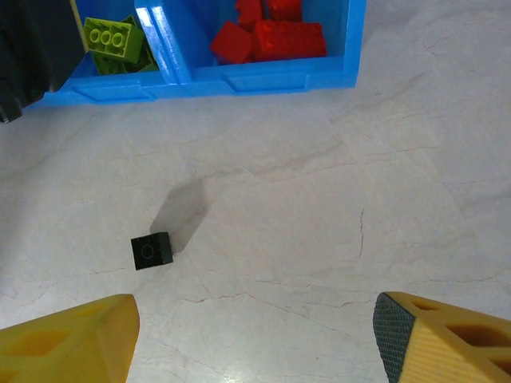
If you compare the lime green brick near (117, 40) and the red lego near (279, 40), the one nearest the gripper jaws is the red lego.
